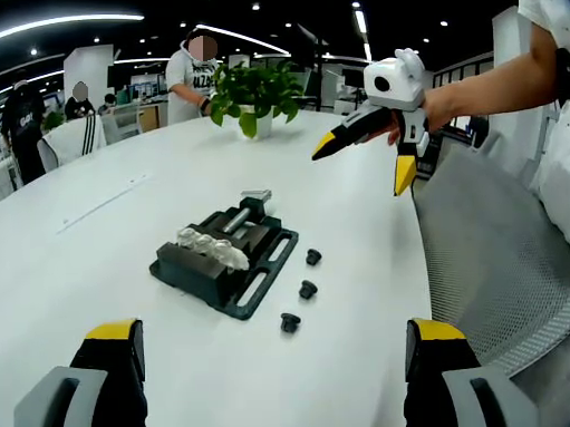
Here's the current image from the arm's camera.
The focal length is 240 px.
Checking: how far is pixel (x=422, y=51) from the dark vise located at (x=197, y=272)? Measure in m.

6.670

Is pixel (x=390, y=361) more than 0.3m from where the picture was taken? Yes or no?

No

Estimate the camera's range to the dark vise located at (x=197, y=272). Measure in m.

0.205

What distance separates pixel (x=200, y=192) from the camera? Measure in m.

0.448

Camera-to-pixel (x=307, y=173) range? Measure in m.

0.568

